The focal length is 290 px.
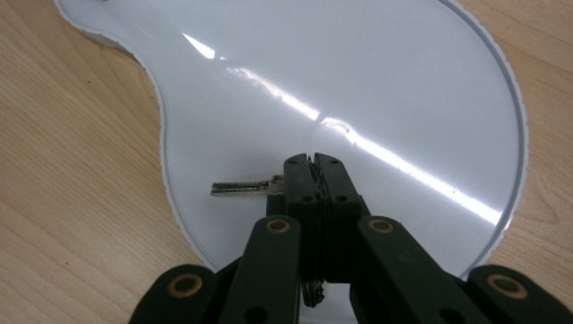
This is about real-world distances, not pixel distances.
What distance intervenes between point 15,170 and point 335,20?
19.4cm

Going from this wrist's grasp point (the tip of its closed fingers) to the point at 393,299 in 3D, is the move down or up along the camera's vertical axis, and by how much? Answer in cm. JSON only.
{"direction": "down", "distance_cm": 1.6}

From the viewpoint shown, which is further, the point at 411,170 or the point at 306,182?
the point at 411,170

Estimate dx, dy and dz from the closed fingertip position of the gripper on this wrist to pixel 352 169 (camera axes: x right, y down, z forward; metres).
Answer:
(0.022, -0.005, 0.026)

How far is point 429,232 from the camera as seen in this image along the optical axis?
13.3cm

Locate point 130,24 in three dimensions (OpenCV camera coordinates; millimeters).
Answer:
(-79, -71, 149)

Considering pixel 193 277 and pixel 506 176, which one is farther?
pixel 506 176

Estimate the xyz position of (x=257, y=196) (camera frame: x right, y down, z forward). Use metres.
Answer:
(-0.013, 0.016, 0.141)

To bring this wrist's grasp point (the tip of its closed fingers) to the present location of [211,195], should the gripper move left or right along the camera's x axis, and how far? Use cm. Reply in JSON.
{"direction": "left", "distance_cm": 4.5}

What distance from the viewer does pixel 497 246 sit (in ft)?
0.461

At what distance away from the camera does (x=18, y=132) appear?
16.6cm

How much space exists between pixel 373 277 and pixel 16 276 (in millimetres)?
201

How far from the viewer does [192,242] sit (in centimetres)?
14.0

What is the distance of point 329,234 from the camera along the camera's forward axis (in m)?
0.082

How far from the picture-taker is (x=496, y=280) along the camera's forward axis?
5.6 cm

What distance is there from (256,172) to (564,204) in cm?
14.8

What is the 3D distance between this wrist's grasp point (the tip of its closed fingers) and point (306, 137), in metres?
0.035

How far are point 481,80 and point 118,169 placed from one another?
189mm

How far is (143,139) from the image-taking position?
15.9cm

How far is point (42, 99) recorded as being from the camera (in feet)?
0.543

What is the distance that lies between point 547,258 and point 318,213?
13.2cm

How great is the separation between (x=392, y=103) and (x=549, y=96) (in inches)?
3.06

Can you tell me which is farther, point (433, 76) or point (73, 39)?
point (73, 39)

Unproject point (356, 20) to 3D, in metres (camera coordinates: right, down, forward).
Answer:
(0.034, -0.069, 0.141)

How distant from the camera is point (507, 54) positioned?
14.3 cm

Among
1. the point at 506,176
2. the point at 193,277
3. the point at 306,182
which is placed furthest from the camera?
the point at 506,176

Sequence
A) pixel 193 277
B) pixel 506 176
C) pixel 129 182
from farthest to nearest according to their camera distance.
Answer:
pixel 129 182
pixel 506 176
pixel 193 277
